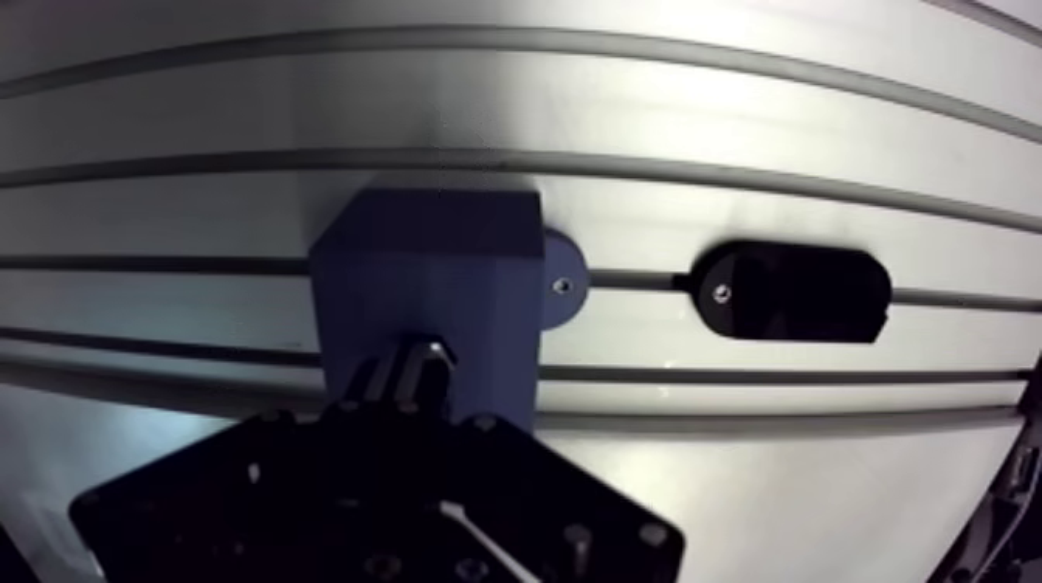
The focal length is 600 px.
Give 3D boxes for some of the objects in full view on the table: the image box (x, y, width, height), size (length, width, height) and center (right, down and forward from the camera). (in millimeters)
black plastic part: [675, 240, 217, 103], [101, 41, 30], [120, 1, 244] mm

